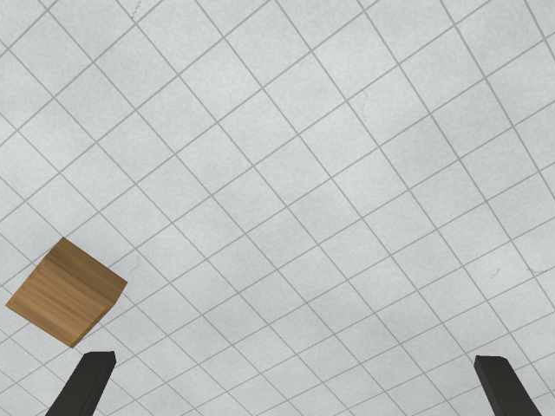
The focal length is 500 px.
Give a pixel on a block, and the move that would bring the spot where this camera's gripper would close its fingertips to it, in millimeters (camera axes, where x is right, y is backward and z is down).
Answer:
(67, 293), offset (-58, 8, -19)

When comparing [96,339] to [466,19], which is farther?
[96,339]

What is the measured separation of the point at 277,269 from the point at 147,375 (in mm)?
59

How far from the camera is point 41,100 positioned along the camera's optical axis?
119 mm

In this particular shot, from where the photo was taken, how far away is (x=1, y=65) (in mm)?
116

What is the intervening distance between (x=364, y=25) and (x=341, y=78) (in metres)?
0.01

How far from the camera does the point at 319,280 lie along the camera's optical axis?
0.14m

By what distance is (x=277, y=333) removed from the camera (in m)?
0.15

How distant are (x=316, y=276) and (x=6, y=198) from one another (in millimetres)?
85

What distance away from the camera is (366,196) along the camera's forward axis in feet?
0.41

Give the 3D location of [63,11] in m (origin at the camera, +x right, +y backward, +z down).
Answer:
(-0.047, -0.110, -0.043)

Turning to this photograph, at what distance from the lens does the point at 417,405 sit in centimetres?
15.5

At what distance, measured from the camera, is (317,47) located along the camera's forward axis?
0.357 feet

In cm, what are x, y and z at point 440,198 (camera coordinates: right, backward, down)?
(4.1, -12.3, -0.2)

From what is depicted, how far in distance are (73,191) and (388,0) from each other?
8.9 cm

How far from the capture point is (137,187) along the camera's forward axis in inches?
5.03
